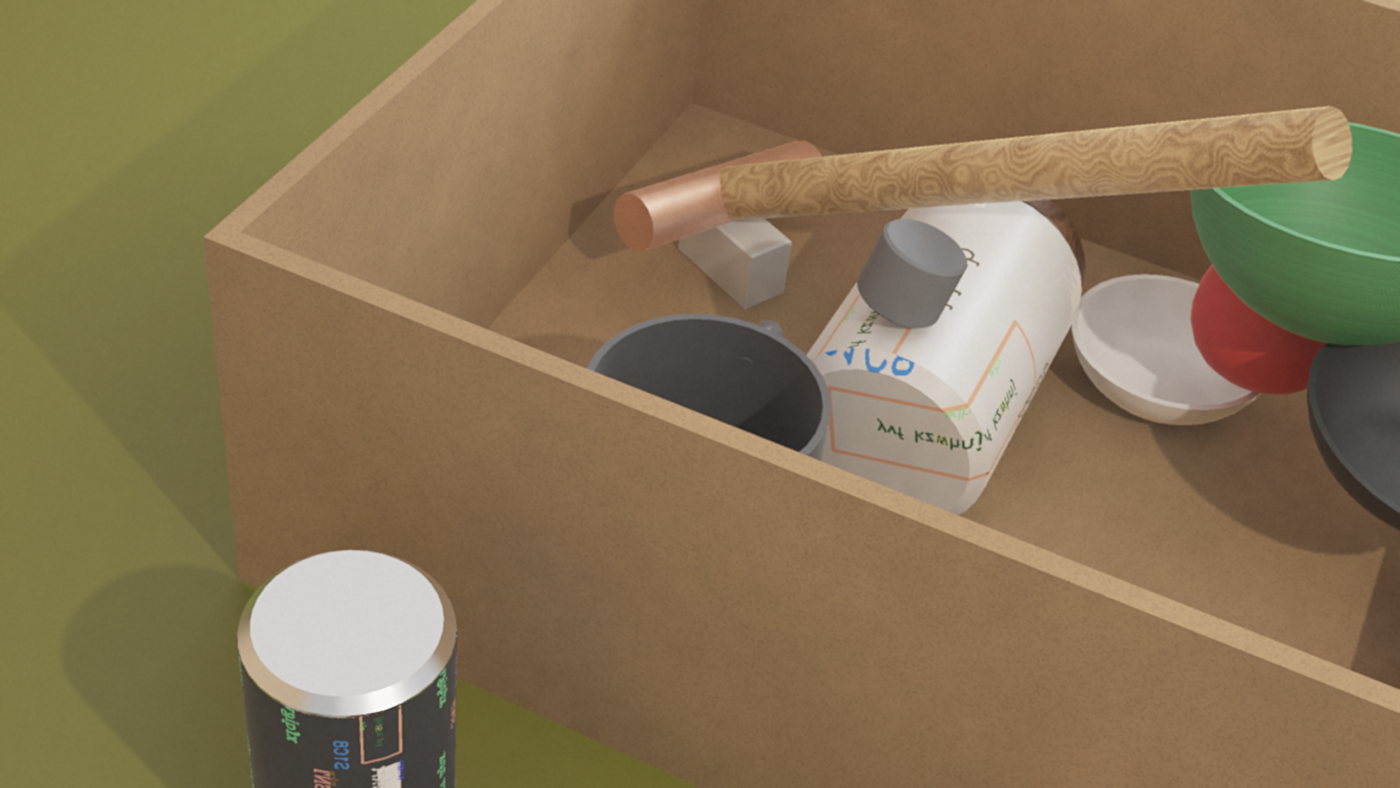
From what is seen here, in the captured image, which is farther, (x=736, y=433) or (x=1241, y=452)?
(x=1241, y=452)

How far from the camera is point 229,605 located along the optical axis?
746 millimetres

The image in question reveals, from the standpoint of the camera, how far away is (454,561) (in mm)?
687

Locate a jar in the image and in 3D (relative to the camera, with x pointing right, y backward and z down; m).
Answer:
(959,366), at (0.102, -0.755, -0.011)

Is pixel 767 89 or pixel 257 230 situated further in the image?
pixel 767 89

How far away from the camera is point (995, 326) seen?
779mm

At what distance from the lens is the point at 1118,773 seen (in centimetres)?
60.1

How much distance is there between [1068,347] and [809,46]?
204mm

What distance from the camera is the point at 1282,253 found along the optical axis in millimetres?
710

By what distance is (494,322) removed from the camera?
34.55 inches

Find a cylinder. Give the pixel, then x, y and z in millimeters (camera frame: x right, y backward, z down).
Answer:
(912, 273), at (81, -738, -46)

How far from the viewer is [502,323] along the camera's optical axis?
87.8cm

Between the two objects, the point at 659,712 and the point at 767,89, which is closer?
the point at 659,712

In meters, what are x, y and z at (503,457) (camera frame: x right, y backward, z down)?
(-0.065, -0.641, 0.021)

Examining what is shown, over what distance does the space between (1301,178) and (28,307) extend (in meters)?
0.545

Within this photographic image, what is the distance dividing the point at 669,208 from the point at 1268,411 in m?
0.289

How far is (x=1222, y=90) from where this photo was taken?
88.4 cm

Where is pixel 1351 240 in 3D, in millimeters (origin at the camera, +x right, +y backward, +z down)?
(272, -805, -64)

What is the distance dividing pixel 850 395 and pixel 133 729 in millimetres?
298
